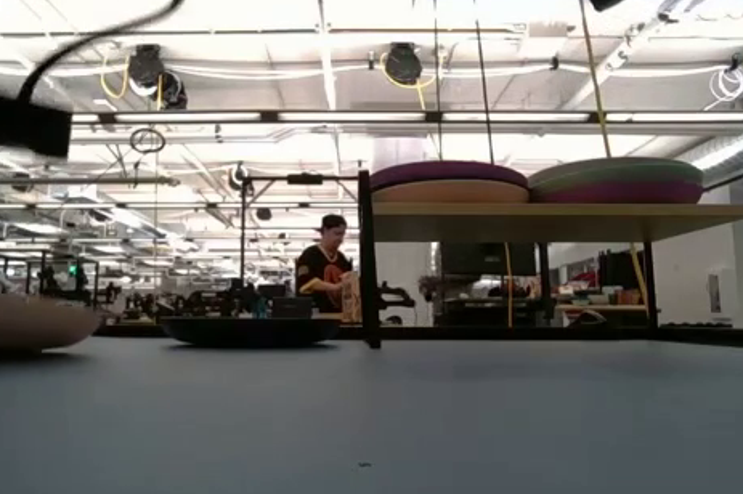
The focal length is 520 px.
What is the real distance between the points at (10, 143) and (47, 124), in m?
0.02
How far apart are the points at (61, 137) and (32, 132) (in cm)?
1.4
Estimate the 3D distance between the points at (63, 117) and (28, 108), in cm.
1.7
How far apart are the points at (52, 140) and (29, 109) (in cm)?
1.8
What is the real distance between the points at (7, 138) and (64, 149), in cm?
2.8
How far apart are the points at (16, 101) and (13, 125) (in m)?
0.01
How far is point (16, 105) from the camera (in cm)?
27.6
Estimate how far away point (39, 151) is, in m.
0.28
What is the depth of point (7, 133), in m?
0.28
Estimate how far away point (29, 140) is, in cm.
28.1
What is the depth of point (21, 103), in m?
0.28
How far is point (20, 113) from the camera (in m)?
0.28
